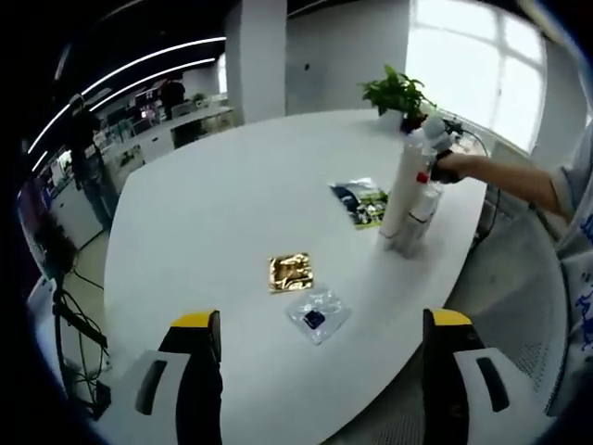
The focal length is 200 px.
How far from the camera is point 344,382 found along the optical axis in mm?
170

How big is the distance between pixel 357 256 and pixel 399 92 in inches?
37.86

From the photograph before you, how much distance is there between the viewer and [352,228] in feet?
1.159

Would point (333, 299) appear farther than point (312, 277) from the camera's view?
No

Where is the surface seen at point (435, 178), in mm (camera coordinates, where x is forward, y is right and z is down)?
(329, 234, -99)

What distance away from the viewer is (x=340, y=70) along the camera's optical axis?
2.109 meters

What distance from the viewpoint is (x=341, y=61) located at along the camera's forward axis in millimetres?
2001

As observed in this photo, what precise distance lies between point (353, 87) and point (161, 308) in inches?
115.48

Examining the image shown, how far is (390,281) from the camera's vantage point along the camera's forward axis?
0.271m

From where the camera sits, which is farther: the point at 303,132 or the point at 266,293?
the point at 303,132

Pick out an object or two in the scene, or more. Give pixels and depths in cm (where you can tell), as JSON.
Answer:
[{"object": "clear sachet", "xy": [317, 315]}, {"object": "tall white tube", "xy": [401, 189], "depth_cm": 23.4}, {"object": "potted plant", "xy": [399, 94], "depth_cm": 77.4}, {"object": "red cap", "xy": [422, 177], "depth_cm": 25.2}, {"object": "white table", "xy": [233, 195], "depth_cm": 43.0}, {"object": "gold sachet", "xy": [291, 272], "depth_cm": 28.4}]

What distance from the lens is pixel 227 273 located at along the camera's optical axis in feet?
0.903

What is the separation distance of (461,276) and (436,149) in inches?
9.52

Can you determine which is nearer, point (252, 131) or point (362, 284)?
point (362, 284)

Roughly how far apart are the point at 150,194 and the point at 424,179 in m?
0.718

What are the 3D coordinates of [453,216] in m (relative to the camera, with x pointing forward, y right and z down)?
(0.389, 0.329, -0.030)

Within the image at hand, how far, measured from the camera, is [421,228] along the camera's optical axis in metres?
0.257

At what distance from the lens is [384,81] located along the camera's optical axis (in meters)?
0.785
